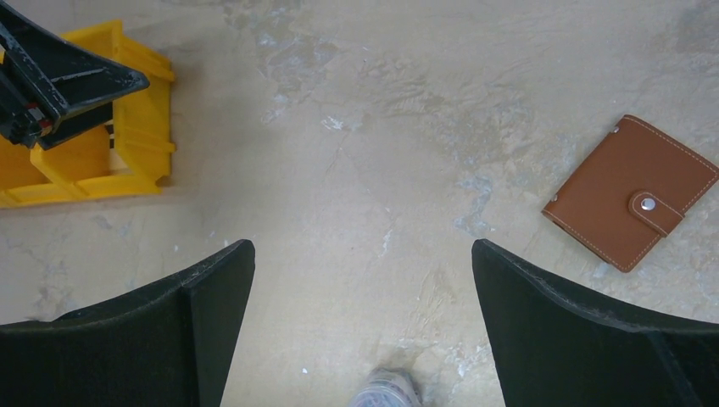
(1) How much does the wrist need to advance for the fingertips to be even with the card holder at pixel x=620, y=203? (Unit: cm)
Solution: 10.4
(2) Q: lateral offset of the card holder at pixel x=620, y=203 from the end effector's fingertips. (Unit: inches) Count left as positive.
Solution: -8.1
